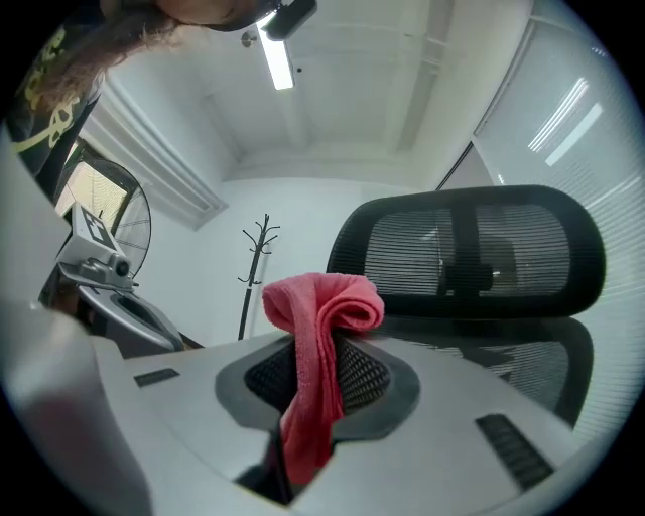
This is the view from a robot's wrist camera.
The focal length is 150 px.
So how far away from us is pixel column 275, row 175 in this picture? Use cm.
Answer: 215.4 cm.
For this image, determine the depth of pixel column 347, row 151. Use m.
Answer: 2.184 m.
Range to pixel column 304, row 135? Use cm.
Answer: 206.6 cm.
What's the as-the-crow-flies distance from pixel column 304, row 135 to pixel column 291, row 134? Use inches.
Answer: 8.7 in.
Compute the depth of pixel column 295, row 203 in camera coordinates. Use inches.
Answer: 71.6 in.
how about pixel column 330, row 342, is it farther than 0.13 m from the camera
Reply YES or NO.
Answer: NO.
